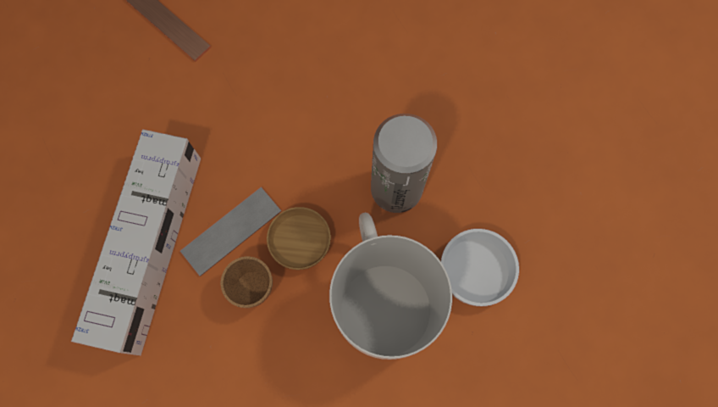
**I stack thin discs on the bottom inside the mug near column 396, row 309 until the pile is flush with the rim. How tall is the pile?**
4.1 inches.

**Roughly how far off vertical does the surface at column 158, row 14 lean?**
90 deg.

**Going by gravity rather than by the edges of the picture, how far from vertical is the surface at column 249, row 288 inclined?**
90 deg.

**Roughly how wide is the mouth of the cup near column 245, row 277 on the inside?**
1.7 inches.

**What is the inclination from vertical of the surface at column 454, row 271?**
90 deg.

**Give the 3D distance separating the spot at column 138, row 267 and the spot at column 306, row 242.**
6.3 inches.

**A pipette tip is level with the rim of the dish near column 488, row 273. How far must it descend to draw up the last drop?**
0.8 inches.

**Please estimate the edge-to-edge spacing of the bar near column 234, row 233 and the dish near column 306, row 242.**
0.3 inches.

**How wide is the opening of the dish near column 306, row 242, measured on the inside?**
2.3 inches.

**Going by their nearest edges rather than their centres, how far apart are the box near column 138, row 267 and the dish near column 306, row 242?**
3.6 inches.

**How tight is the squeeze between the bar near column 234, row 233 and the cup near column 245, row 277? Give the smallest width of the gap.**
1.0 inches.

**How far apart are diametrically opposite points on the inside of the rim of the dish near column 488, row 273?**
2.7 inches.

